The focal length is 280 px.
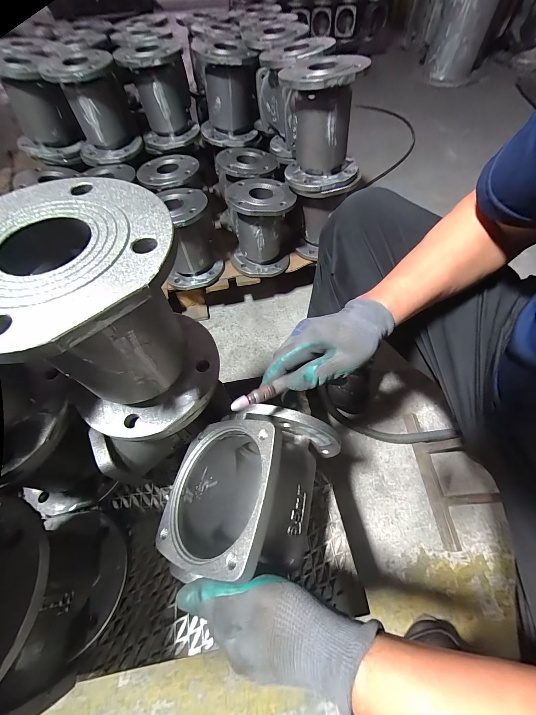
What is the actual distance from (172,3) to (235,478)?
92.84 inches

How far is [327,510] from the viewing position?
457 millimetres

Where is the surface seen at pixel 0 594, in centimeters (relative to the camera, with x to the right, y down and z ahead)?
(-22.8, 20.1, 23.9)

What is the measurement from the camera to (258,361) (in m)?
0.855

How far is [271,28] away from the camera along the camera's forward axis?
720 millimetres

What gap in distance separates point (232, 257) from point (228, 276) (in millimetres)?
77

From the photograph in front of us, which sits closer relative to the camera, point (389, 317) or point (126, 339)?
point (126, 339)

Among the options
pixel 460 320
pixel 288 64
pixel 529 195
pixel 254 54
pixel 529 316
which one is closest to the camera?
pixel 529 195

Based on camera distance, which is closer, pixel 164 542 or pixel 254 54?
pixel 164 542

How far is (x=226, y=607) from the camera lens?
0.238m

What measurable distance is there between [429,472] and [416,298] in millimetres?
517

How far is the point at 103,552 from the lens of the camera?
430 mm

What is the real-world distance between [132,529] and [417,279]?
563 mm

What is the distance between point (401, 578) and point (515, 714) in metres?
0.508

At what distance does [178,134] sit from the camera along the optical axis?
81.2cm

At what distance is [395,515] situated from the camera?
636 millimetres

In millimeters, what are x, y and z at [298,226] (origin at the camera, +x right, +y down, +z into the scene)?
(95, -403, 867)

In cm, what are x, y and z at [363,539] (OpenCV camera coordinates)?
(20.6, 39.4, 60.7)

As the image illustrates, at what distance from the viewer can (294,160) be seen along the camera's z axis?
2.532ft

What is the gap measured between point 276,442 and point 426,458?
0.562m

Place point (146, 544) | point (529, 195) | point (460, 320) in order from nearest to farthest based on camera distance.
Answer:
1. point (529, 195)
2. point (460, 320)
3. point (146, 544)

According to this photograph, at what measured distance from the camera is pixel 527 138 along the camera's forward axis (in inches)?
9.35

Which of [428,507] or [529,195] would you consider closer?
[529,195]
